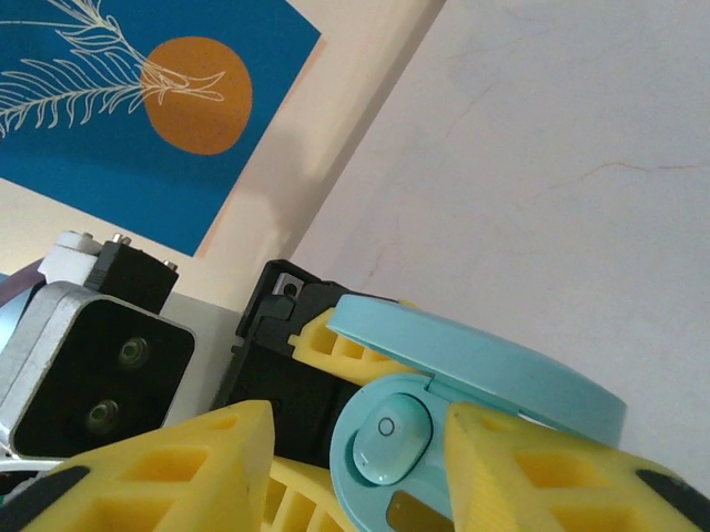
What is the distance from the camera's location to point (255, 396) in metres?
0.147

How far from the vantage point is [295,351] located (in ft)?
0.453

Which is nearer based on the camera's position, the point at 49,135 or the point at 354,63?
the point at 49,135

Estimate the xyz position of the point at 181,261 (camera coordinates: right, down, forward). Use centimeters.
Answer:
(-27.7, -0.5, 70.6)

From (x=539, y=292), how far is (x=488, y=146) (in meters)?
0.202

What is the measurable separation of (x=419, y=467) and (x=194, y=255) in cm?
67.8

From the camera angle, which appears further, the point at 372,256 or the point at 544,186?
the point at 372,256

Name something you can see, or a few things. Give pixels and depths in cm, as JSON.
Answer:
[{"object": "seated earbud", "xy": [389, 438], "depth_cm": 10.0}]

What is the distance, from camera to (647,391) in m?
0.316

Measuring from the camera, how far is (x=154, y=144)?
62.3 centimetres

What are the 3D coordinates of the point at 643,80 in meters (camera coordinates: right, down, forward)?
(0.279, -0.175, 0.410)

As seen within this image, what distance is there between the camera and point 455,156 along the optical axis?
1.811 ft

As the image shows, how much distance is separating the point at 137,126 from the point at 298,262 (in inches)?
12.10

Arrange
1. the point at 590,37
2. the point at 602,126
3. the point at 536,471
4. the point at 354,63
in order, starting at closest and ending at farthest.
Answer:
the point at 536,471 → the point at 602,126 → the point at 590,37 → the point at 354,63

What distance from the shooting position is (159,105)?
609mm

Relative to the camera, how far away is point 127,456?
0.066 m

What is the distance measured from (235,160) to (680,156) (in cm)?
57.2

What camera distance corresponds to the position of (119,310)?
0.374 feet
